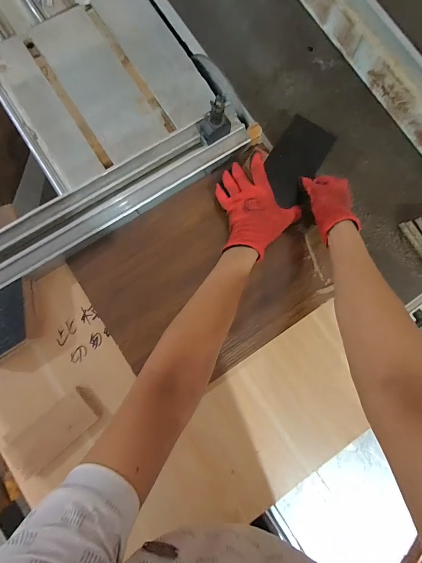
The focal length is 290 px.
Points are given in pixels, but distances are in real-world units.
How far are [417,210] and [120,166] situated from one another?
600 mm

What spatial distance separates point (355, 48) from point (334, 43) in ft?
0.17

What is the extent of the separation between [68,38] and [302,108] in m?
0.51

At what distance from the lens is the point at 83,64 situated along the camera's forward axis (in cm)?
59.7

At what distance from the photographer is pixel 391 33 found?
549 millimetres

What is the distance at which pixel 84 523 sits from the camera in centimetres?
21.8

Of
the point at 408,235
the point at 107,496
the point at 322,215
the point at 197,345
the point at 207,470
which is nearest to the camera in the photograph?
the point at 107,496

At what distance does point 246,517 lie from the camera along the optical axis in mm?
487

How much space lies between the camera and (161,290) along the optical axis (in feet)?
1.70

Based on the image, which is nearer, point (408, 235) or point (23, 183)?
point (408, 235)

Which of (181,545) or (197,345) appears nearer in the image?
(181,545)

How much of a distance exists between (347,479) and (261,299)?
13.72 inches

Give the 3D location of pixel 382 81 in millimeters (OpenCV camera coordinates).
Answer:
(356, -416, 602)

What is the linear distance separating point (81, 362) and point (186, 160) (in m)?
0.41

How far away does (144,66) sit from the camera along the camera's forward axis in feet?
2.00

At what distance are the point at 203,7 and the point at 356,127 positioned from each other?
44.0cm

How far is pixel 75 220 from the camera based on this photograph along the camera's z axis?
498 millimetres

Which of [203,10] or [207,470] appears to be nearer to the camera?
[207,470]

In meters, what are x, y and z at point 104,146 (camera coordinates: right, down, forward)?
(-0.212, -0.267, 0.574)

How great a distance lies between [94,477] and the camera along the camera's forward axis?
0.818 ft

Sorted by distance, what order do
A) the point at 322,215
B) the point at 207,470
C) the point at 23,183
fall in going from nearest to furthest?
the point at 322,215 < the point at 207,470 < the point at 23,183

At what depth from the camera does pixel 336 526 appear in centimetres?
50.6

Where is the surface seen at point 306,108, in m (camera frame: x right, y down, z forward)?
(0.201, -0.365, 0.611)
